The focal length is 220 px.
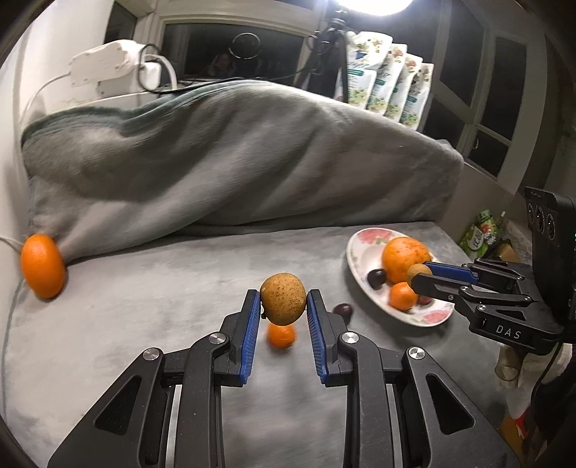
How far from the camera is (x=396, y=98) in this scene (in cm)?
42.5

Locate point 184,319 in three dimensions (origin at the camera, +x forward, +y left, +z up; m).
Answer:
(0.190, 0.096, -0.079)

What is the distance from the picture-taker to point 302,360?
182mm

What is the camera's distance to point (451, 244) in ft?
1.32

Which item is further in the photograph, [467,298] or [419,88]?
[419,88]

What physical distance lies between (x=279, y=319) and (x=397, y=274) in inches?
7.86

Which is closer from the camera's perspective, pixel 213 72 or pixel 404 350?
pixel 404 350

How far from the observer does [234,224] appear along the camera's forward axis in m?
0.31

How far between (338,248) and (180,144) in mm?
253

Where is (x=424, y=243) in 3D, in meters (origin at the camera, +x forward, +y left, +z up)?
(0.381, -0.283, -0.010)

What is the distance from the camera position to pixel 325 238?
0.33 meters

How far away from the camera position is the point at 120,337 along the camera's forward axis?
0.502 ft

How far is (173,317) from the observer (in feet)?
0.62

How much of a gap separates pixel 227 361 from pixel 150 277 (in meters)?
0.19

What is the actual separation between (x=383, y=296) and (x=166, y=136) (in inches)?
12.26

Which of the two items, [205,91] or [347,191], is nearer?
[205,91]

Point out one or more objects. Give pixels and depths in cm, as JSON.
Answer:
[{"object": "dark fruit", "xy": [342, 308], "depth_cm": 21.7}, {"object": "brown round fruit", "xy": [283, 297], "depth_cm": 11.6}, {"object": "bunched grey blanket", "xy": [215, 162], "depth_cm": 23.7}]

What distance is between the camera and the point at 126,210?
0.22m
